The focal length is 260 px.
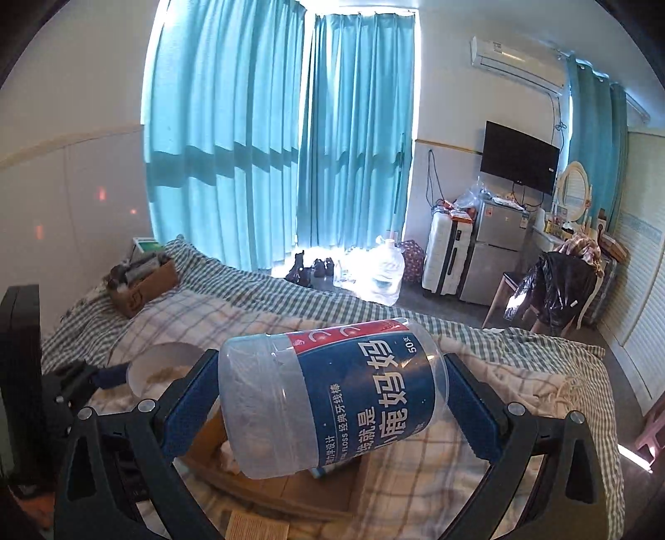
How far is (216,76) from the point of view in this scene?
846mm

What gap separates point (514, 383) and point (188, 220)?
1286 mm

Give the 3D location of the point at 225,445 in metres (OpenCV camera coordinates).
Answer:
(-0.145, 0.225, 0.271)

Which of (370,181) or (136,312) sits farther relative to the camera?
(370,181)

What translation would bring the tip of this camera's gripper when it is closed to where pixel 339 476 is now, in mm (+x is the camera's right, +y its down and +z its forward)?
(9, 234, 146)

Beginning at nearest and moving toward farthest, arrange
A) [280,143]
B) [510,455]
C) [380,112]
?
[510,455], [280,143], [380,112]

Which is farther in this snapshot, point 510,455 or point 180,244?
point 180,244

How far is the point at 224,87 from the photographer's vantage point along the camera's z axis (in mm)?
930

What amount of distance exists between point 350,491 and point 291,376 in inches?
12.04

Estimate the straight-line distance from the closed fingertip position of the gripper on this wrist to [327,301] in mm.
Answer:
489

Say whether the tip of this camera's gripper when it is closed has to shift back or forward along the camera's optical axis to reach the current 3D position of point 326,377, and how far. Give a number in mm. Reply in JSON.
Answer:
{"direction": "back", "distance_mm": 46}

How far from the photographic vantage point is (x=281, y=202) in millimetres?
1815

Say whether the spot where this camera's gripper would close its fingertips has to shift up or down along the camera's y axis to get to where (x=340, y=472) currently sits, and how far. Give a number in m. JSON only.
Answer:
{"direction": "down", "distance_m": 0.231}

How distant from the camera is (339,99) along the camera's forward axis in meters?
1.782

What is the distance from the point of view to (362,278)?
1.791 meters

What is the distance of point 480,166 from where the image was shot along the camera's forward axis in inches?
64.86

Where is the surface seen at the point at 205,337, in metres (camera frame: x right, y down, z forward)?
(-0.253, 0.118, 0.459)

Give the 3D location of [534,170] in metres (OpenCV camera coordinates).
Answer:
(1.623, -0.869, 1.440)

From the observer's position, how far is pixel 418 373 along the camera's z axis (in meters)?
0.091

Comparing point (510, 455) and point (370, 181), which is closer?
point (510, 455)

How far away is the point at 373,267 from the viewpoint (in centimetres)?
167.8

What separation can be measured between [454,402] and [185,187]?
121.7 cm

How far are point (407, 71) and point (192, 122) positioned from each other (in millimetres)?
1765

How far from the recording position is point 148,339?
1.316 feet

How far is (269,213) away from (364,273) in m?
0.786

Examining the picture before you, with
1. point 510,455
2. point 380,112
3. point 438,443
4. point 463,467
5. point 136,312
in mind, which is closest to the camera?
point 510,455

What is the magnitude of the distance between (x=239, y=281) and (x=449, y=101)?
1.993 metres
